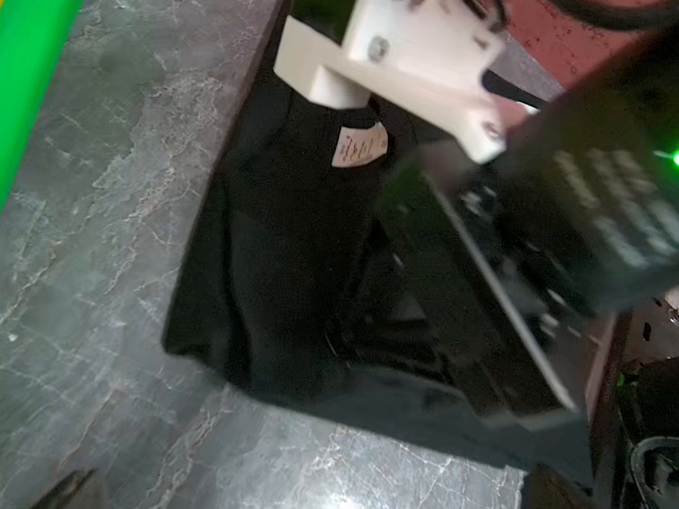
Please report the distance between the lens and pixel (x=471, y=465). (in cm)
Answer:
roughly 22.8 centimetres
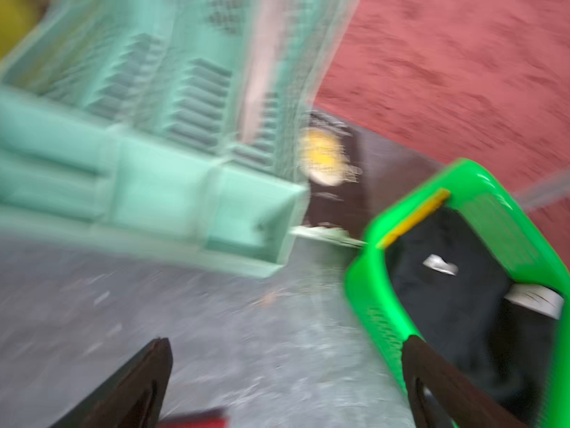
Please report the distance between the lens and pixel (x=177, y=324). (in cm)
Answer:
roughly 22.6 centimetres
